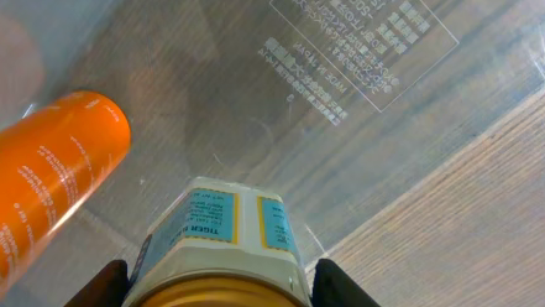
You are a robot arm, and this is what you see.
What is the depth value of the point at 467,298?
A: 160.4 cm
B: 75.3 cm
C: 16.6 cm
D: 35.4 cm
C

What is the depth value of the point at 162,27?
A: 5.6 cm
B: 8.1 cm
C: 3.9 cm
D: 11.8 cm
D

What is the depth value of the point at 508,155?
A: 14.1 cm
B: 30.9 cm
A

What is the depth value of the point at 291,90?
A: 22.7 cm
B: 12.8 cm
B

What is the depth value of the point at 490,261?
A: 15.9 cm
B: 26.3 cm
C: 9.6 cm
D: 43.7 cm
A

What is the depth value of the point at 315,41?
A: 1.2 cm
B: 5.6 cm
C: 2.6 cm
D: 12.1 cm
D

